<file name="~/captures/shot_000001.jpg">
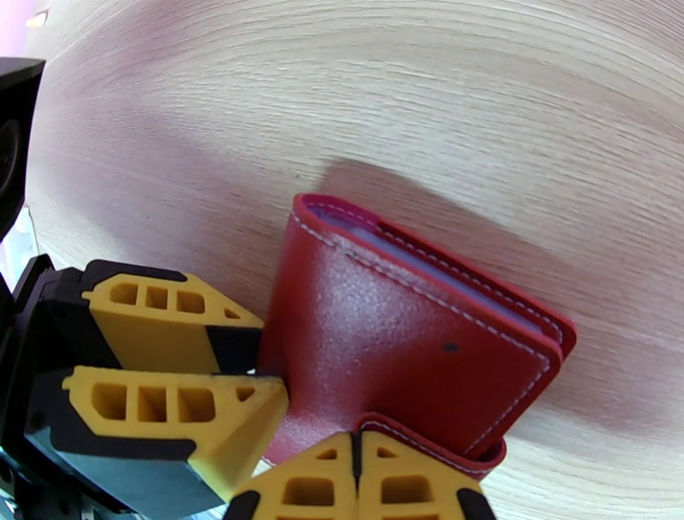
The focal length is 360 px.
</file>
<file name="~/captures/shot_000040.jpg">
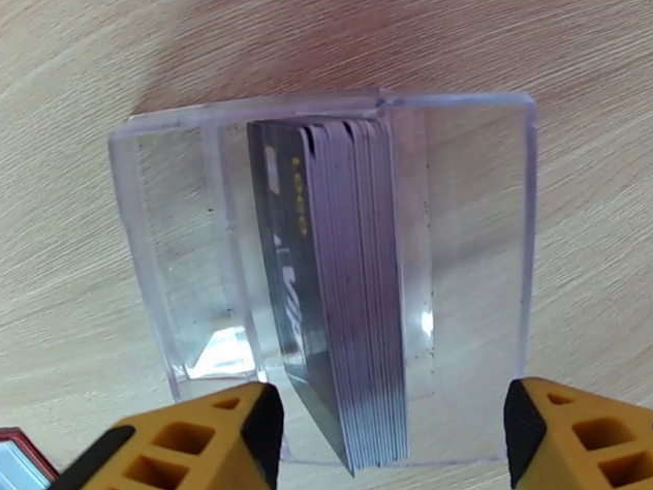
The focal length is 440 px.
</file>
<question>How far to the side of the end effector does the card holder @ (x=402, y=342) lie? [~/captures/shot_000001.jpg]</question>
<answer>right: 8 mm</answer>
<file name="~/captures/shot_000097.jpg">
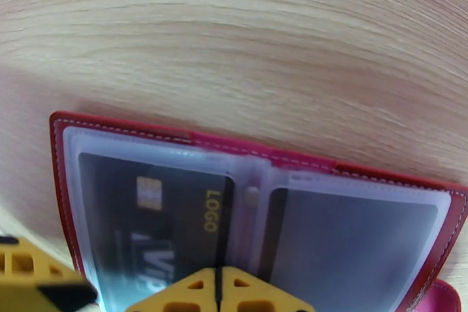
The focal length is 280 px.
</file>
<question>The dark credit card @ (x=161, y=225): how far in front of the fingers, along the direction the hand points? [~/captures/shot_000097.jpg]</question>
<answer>7 mm</answer>
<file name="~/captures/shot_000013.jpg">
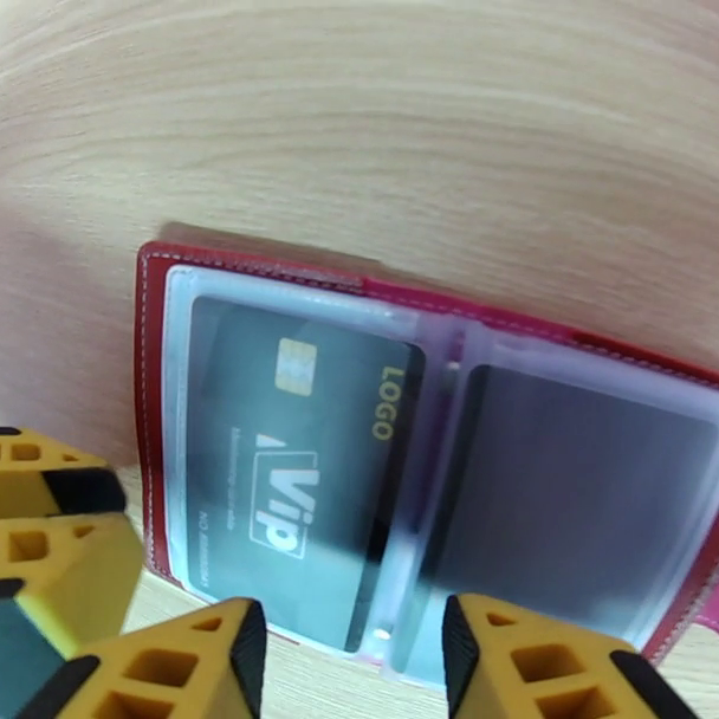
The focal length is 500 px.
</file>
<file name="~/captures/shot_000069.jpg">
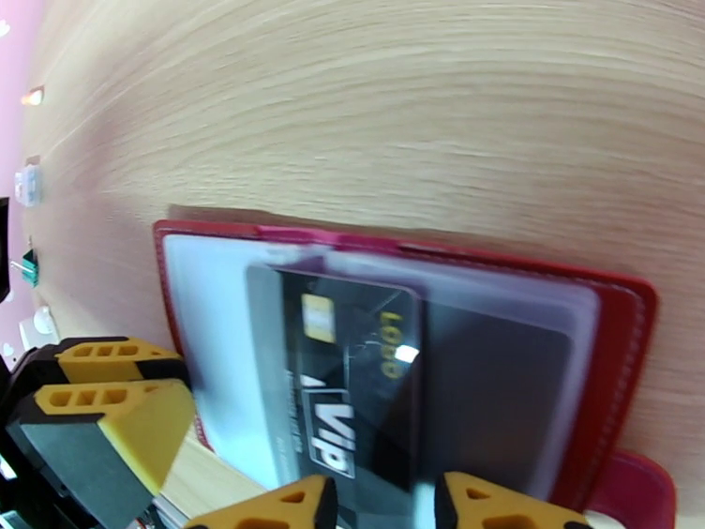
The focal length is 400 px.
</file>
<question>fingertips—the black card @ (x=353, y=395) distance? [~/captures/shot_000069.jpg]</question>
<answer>26 mm</answer>
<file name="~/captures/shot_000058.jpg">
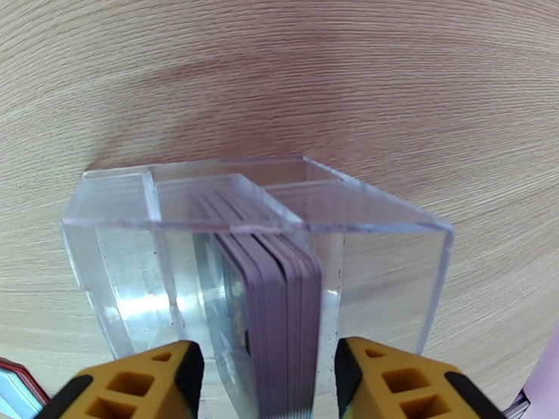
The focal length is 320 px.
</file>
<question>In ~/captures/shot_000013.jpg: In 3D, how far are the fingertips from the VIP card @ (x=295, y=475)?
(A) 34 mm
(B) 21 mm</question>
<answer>A</answer>
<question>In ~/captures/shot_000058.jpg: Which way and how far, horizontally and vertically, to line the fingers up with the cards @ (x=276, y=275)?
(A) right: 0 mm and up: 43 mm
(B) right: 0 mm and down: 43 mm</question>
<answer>A</answer>
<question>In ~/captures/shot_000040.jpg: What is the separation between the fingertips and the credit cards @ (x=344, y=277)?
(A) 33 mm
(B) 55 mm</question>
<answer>A</answer>
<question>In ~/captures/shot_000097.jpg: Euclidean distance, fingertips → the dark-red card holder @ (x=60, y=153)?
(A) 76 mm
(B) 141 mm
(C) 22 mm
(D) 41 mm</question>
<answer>A</answer>
